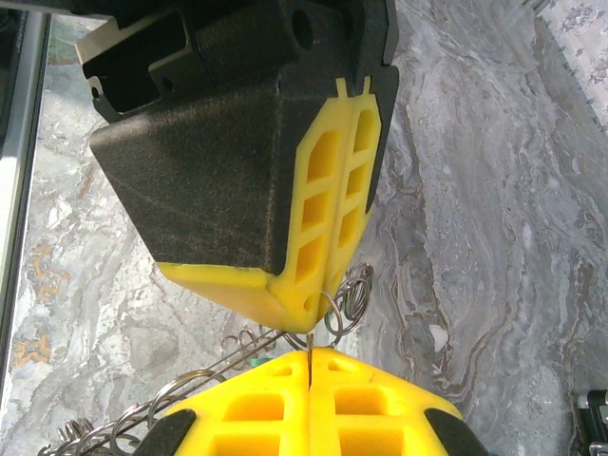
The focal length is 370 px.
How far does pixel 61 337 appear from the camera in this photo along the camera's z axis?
0.210 m

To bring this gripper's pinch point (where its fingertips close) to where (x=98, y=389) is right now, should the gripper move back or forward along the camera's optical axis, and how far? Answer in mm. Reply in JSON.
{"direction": "forward", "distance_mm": 114}

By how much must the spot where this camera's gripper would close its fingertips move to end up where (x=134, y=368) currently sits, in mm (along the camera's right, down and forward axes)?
(-102, 47, 124)

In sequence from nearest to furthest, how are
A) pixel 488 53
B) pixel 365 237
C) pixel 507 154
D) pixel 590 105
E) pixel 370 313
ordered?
1. pixel 370 313
2. pixel 365 237
3. pixel 507 154
4. pixel 488 53
5. pixel 590 105

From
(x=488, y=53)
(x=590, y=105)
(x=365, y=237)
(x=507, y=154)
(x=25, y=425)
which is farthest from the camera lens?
(x=590, y=105)

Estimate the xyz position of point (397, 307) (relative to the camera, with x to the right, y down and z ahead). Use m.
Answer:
(0.075, 0.064, 0.301)

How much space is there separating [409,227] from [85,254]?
25.9 centimetres

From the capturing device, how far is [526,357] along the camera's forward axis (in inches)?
12.99

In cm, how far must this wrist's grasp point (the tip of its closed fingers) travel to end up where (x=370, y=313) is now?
20.6

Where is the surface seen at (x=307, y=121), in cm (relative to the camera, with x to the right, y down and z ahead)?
(0.0, -1.8, 6.3)

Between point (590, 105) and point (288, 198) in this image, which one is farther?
point (590, 105)

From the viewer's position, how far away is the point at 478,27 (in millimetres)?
550

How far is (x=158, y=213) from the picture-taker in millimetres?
80

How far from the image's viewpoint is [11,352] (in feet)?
0.656

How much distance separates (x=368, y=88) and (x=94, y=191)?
231 mm

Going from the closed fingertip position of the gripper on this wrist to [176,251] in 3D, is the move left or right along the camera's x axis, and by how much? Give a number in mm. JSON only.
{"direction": "left", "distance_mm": 29}

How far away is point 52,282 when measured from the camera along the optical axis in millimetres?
220

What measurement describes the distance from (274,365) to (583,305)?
0.430 metres

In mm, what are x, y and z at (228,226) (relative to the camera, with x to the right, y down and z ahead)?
(-14, 0, 70)

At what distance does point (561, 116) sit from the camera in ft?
1.751

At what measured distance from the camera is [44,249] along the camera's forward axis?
0.739 feet

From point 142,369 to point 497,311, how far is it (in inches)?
11.77

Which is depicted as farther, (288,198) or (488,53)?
(488,53)

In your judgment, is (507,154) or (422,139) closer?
(422,139)

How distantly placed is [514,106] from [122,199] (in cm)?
54.6

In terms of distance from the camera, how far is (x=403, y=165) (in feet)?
1.214

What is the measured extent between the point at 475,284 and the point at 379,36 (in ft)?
1.027
